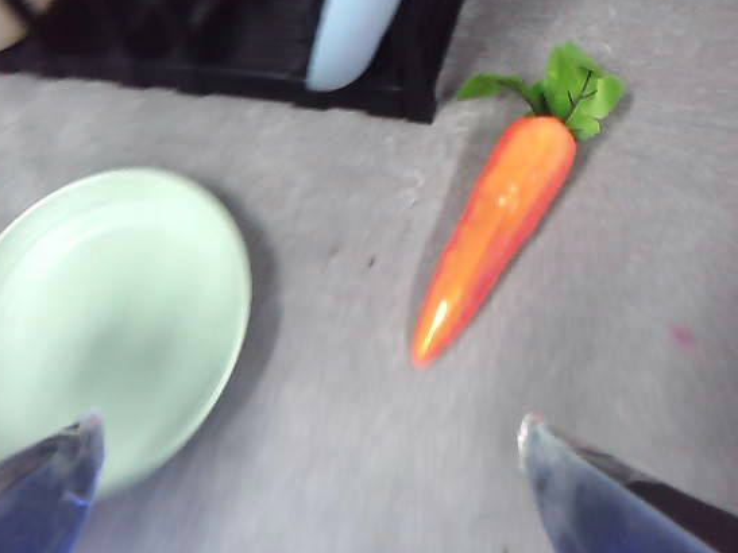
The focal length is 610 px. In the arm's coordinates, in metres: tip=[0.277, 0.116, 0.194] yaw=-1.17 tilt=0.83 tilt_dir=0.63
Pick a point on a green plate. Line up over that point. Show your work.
Green plate: pixel (107, 304)
Spot straight below the gripper: (403, 524)
Gap right in the image ≈ -0.181 m
Gap up in the image ≈ 0.134 m
Image right, in the arm's axes = (cos(yaw), sin(yaw)) = (cos(-1.17), sin(-1.17)) = (0.390, -0.921)
Image up, in the arm's axes = (-sin(yaw), cos(yaw)) = (0.921, 0.390)
Move = gap right · image right + gap up · image up = -0.181 · (0.390, -0.921) + 0.134 · (0.921, 0.390) = (0.053, 0.219) m
New position = tip + move = (0.277, 0.116) + (0.053, 0.219) = (0.330, 0.335) m
Distance to move = √(0.053² + 0.219²) = 0.225 m
Already lined up (within 0.02 m)? 0.225 ≥ 0.02, so no
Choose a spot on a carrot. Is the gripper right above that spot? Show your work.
Carrot: pixel (526, 169)
Spot straight below the gripper: (403, 524)
Gap right in the image ≈ 0.075 m
Gap up in the image ≈ 0.165 m
Image right, in the arm's axes = (cos(yaw), sin(yaw)) = (cos(-1.17), sin(-1.17)) = (0.390, -0.921)
Image up, in the arm's axes = (-sin(yaw), cos(yaw)) = (0.921, 0.390)
Move = gap right · image right + gap up · image up = 0.075 · (0.390, -0.921) + 0.165 · (0.921, 0.390) = (0.181, -0.005) m
New position = tip + move = (0.277, 0.116) + (0.181, -0.005) = (0.458, 0.111) m
Distance to move = √(0.181² + (-0.005)²) = 0.181 m
Lined up (within 0.02 m)? 0.181 ≥ 0.02, so no
